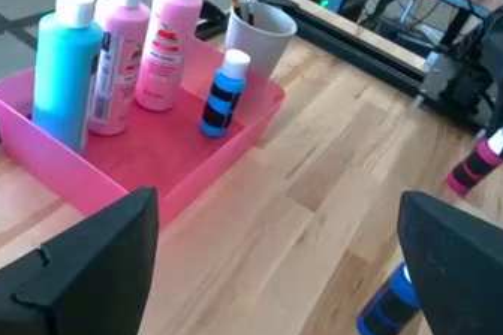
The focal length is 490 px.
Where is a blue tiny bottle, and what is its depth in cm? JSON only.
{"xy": [228, 93], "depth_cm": 51.4}
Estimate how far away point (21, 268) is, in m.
0.070
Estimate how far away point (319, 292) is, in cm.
42.7
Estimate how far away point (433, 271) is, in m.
0.090
